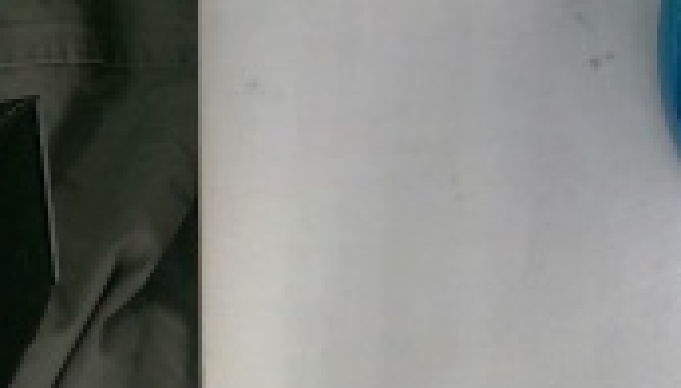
Question: What's the camera's distance to the spot at pixel (314,203)? Give it in inches.
Answer: 10.5 inches.

Question: So how far away from us is the spot at pixel (564,318) in this picture? Give it in inches.
Answer: 10.7 inches.

Question: Depth to the spot at pixel (53,172), please. Give it in inches.
Answer: 13.0 inches.

Question: the spot at pixel (318,338) or the spot at pixel (37,211) nearer to camera
Answer: The spot at pixel (37,211).

